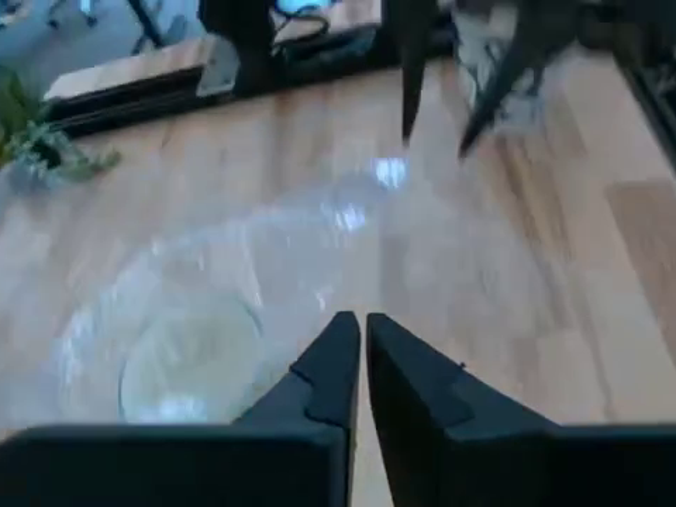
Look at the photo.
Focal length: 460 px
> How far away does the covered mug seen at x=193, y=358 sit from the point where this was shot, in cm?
approx. 36.5 centimetres
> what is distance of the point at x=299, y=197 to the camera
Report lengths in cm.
approx. 44.1 centimetres
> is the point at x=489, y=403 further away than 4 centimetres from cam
yes
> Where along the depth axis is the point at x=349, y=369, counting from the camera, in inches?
approx. 2.9 inches
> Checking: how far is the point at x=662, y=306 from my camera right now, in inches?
approx. 11.9 inches
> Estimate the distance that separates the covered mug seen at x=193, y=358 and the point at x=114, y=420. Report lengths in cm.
approx. 7.6 centimetres
